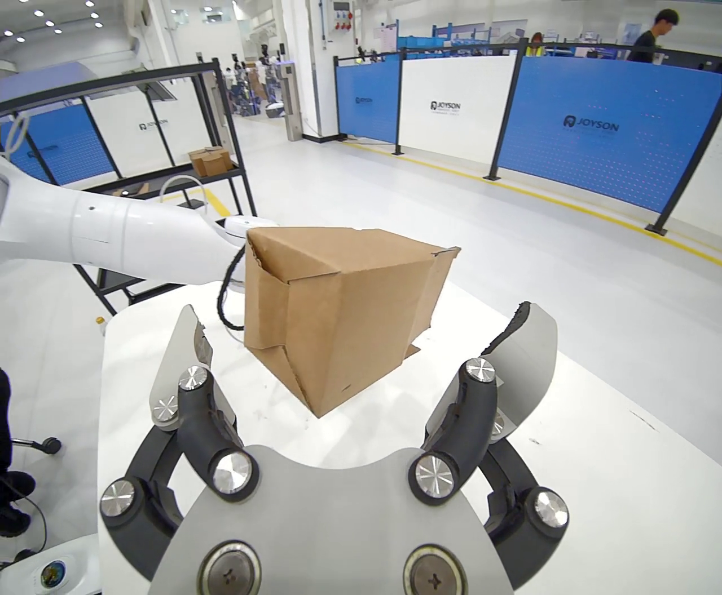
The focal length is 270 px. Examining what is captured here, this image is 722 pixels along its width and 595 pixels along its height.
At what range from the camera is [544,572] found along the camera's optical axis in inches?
8.15

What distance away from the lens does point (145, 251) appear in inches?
11.60

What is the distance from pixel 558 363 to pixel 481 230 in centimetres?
175.4

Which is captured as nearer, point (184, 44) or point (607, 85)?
point (607, 85)

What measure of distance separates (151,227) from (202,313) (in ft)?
0.785

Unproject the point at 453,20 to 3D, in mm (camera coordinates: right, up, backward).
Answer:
(1493, 3613, -3307)

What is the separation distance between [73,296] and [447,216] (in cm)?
255.6

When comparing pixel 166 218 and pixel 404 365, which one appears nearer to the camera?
pixel 166 218

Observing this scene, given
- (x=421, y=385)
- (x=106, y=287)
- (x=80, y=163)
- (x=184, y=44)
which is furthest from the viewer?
(x=184, y=44)

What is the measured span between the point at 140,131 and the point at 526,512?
414.5 cm

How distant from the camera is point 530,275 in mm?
1484

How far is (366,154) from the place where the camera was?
11.951 feet

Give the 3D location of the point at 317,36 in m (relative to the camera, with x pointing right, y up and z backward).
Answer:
(-0.317, 3.295, -3.346)

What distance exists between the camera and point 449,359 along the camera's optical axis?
0.383m

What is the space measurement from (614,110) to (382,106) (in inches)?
98.04

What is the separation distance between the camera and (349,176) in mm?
2960

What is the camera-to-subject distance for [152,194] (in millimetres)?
1097

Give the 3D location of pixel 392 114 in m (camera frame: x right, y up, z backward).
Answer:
(0.630, 2.245, -3.369)

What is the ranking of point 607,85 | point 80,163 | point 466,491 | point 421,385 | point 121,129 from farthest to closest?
point 121,129 > point 80,163 > point 607,85 > point 421,385 > point 466,491

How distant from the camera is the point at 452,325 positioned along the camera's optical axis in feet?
1.417

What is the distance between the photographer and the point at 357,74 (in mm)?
3496

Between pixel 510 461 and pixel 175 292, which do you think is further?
pixel 175 292

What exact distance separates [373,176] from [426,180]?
566 mm
